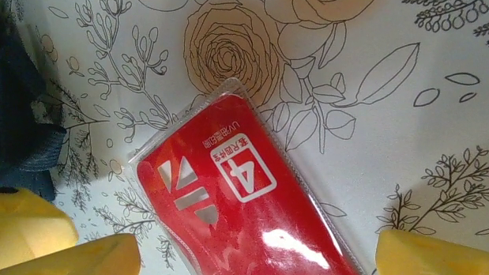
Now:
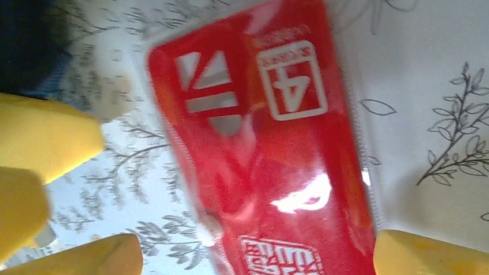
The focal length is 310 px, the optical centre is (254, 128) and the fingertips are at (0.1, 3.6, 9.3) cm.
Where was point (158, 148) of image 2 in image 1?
[150, 222]
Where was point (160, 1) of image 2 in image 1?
[144, 105]
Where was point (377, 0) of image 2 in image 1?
[321, 127]
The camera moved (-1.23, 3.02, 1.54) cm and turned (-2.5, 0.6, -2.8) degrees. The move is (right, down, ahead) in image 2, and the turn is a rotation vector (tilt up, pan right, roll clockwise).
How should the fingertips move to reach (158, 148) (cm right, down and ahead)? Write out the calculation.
Same point in image 1: (150, 222)
Lens distortion: small
With the camera's turn undone = (150, 222) rotated by (2.5, -0.6, 2.8) degrees = (144, 203)
Parallax in y = 203 - 148 = 55 px
Pixels from centre = 203 - 128 = 75 px
Depth = (focal length * move down - pixels from centre * move ahead) / parallax = (310 * 3.02 - 75 * 1.54) / 55 = (936.2 - 115.5) / 55 = 820.7 / 55 = 14.9 cm
Right of the camera = (x - centre x) * depth / focal length = (158 - 254) * 14.9 / 310 = -4.6 cm
Down from the camera = (y - centre y) * depth / focal length = (148 - 128) * 14.9 / 310 = 1.0 cm
Offset = (right, down, depth) - fingertips = (-4.6, 1.0, 14.9) - (0.1, 3.6, 9.3) = (-4.7, -2.6, 5.6) cm
If I closed now, would that point be between the fingertips? no
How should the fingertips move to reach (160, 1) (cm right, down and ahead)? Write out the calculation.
Same point in image 1: (144, 105)
Lens distortion: small
With the camera's turn undone = (144, 105) rotated by (2.5, -0.6, 2.8) degrees = (141, 86)
Parallax in y = 86 - 1 = 85 px
Pixels from centre = 86 - 128 = -42 px
Depth = (focal length * move down - pixels from centre * move ahead) / parallax = (310 * 3.02 - (-42) * 1.54) / 85 = (936.2 - (-64.68)) / 85 = 1000.88 / 85 = 11.8 cm
Right of the camera = (x - centre x) * depth / focal length = (160 - 254) * 11.8 / 310 = -3.6 cm
Down from the camera = (y - centre y) * depth / focal length = (1 - 128) * 11.8 / 310 = -4.8 cm
Offset = (right, down, depth) - fingertips = (-3.6, -4.8, 11.8) - (0.1, 3.6, 9.3) = (-3.7, -8.4, 2.5) cm
If I closed now, would that point be between the fingertips? no
